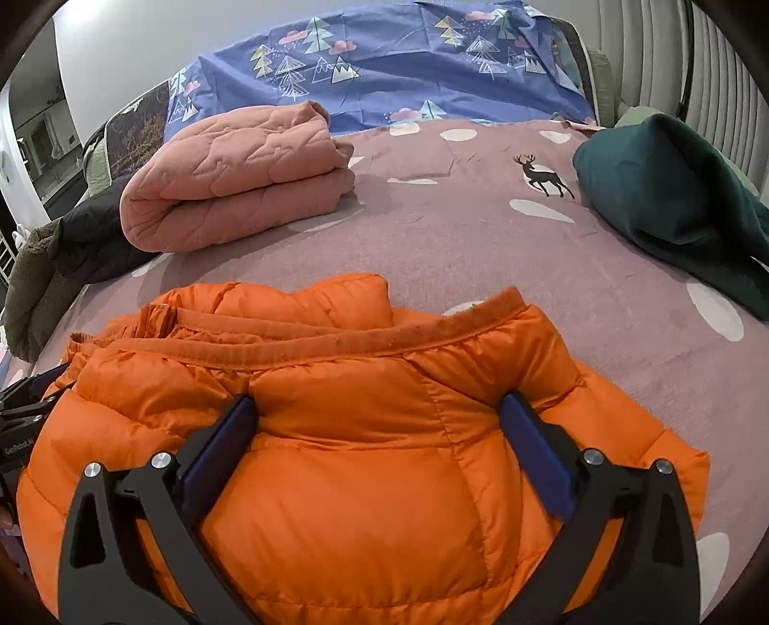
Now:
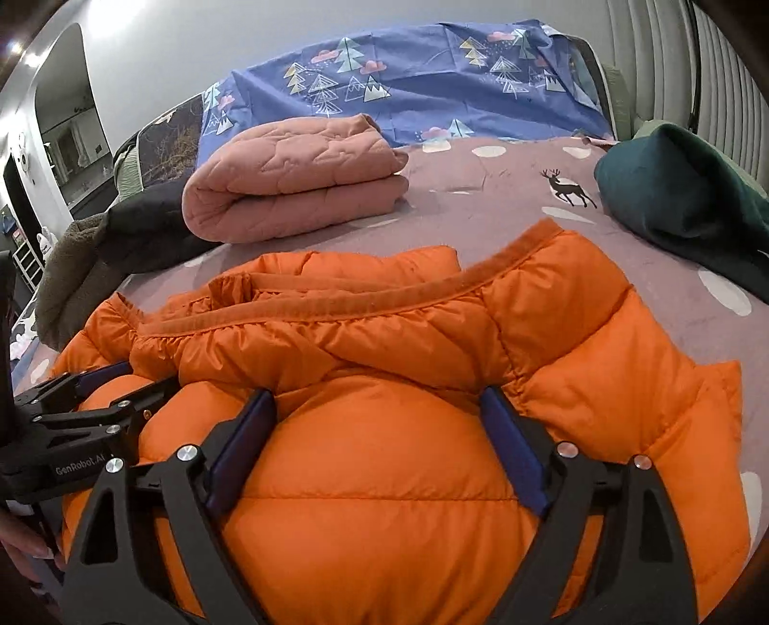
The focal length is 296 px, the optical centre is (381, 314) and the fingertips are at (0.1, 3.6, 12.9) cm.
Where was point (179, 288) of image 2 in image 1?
[125, 300]
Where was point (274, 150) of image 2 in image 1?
[208, 149]
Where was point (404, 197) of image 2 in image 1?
[354, 192]
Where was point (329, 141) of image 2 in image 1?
[268, 135]
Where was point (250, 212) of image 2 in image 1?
[186, 219]
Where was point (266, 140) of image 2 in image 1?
[203, 138]
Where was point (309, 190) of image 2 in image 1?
[245, 191]
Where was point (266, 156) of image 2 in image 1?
[199, 157]
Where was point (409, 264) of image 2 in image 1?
[326, 302]
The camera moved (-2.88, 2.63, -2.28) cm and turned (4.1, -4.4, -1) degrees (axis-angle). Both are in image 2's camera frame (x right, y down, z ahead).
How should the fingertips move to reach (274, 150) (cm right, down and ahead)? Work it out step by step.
Same point in image 1: (208, 149)
Lens distortion: too large to triangulate
Estimated depth ~ 23.4 cm
Right of the camera ~ -10.0 cm
Down from the camera ~ -15.5 cm
Offset = (right, down, depth) - fingertips = (-10.0, -15.5, 23.4) - (0.1, 3.6, 12.9) = (-10.1, -19.1, 10.5) cm
Would closing now pinch that exact spot? no
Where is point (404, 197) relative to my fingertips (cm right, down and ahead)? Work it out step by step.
Same point in image 1: (354, 192)
Lens distortion: too large to triangulate
Estimated depth ~ 29.0 cm
Right of the camera ~ 2.4 cm
Down from the camera ~ -12.2 cm
Offset = (right, down, depth) - fingertips = (2.4, -12.2, 29.0) - (0.1, 3.6, 12.9) = (2.3, -15.8, 16.1) cm
Would closing now pinch that exact spot? no
